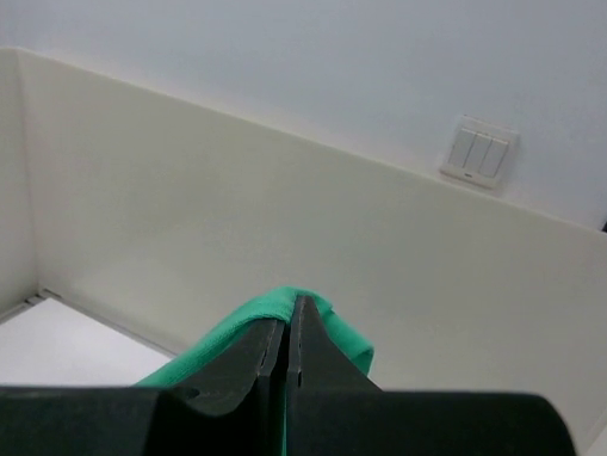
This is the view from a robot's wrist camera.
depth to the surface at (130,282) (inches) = 39.7
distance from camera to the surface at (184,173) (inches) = 33.1
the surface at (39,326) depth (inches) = 40.1
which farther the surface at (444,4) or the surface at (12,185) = surface at (12,185)
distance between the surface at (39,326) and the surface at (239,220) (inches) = 21.7
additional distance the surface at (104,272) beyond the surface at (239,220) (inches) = 7.9
